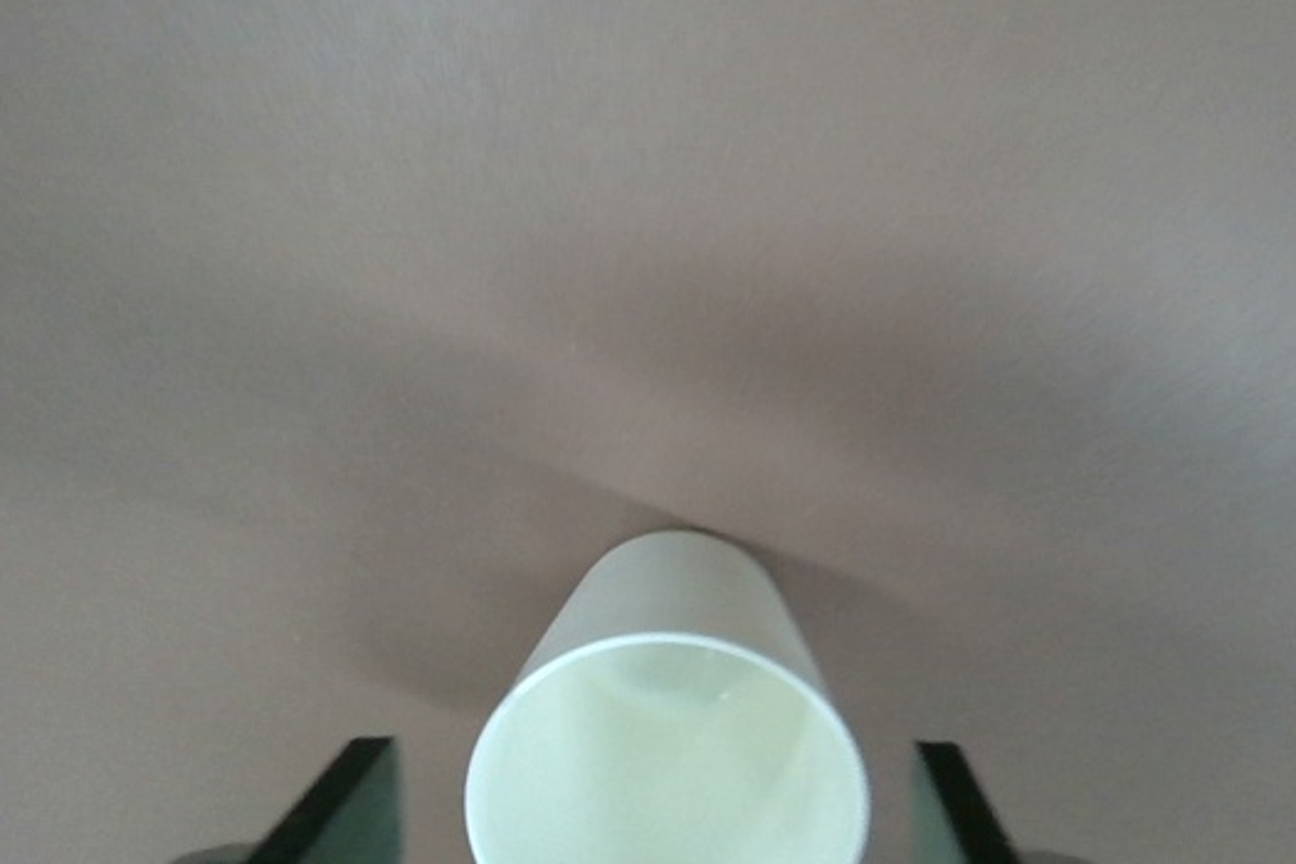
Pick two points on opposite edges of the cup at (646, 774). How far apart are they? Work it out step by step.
True span ~ 7.3 cm
Opposite edges: (477, 859), (824, 686)
Apparent span = sqrt((824 - 477)**2 + (859 - 686)**2) = 388 px
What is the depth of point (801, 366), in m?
0.243
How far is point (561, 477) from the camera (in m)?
0.250
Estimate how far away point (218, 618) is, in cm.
25.8
